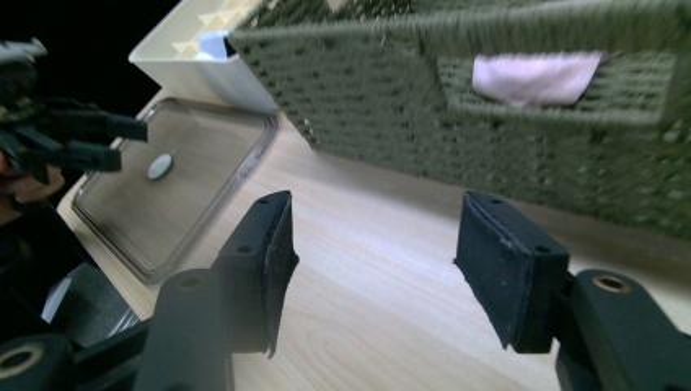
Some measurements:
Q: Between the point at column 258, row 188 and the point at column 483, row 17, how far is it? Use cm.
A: ~24.3 centimetres
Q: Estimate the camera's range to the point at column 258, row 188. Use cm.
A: ~32.3 centimetres
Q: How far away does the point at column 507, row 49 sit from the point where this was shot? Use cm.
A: ~12.9 centimetres
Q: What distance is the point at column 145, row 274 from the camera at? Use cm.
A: ~31.8 centimetres
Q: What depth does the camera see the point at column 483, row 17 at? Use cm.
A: ~12.6 centimetres
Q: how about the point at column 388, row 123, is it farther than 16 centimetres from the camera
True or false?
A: true
